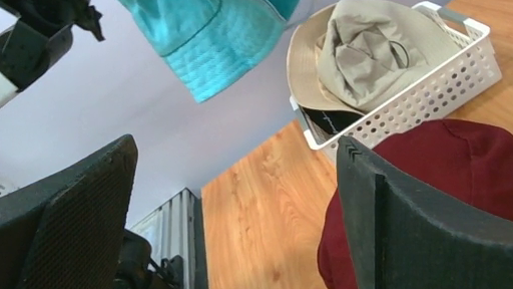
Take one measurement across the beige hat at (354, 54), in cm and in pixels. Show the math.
Real span: about 25.9 cm
Opposite edges: (293, 95), (418, 12)
Span in the image = sqrt((418 - 293)^2 + (95 - 12)^2) = 150 px
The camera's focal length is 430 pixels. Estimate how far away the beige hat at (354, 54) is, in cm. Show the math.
Depth = focal length * real span / span in the image = 430 * 25.9 / 150 = 74.2 cm
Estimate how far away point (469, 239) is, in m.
0.06
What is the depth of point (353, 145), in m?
0.13
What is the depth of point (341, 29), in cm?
72.5
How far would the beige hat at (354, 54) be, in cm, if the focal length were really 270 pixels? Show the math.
Depth = focal length * real span / span in the image = 270 * 25.9 / 150 = 46.6 cm
